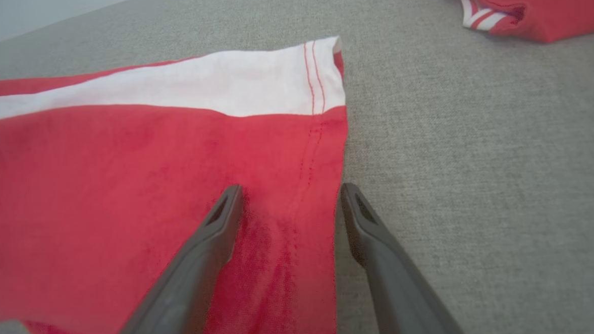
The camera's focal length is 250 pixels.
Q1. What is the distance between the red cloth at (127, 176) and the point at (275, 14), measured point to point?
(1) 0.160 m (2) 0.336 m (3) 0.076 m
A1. 1

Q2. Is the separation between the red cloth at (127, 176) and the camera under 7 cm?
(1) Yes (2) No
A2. 2

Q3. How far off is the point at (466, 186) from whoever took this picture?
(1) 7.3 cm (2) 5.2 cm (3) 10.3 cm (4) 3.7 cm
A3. 3

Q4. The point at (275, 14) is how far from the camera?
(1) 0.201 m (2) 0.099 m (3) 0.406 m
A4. 1

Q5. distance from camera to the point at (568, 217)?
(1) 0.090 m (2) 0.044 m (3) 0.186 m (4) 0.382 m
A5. 1

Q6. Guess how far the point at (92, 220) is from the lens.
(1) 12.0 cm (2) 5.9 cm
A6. 1

